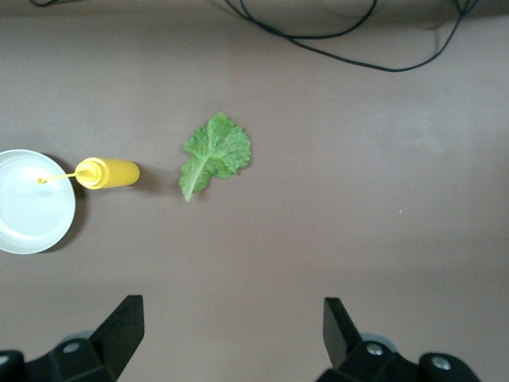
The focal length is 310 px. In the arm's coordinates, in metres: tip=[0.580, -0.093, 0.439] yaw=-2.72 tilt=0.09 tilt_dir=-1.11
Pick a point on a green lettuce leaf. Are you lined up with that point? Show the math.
Green lettuce leaf: at (219, 145)
Spot straight below the gripper: (249, 217)
Offset right in the image: about -0.055 m
Offset up in the image: about 0.140 m
Image right, in the arm's axes = (cos(yaw), sin(yaw)) = (cos(-2.72), sin(-2.72)) = (-0.912, -0.409)
Image up, in the arm's axes = (-sin(yaw), cos(yaw)) = (0.409, -0.912)
Move = offset right * image right + offset up * image up = -0.055 * (-0.912, -0.409) + 0.140 * (0.409, -0.912) = (0.107, -0.105) m
Target = tip + move = (0.580, -0.093) + (0.107, -0.105) = (0.687, -0.198) m
Distance to move = sqrt(0.107^2 + (-0.105)^2) = 0.150 m
Lined up (within 0.02 m)? 0.150 >= 0.02, so no
